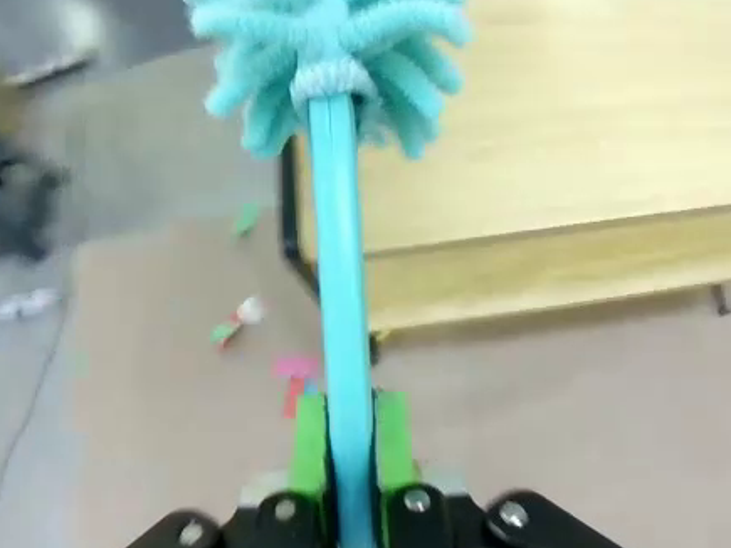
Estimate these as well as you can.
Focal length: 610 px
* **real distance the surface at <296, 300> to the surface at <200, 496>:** 24.9 centimeters.
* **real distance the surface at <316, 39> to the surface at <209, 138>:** 186.0 centimeters.
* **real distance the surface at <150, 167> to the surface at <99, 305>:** 126.3 centimeters.
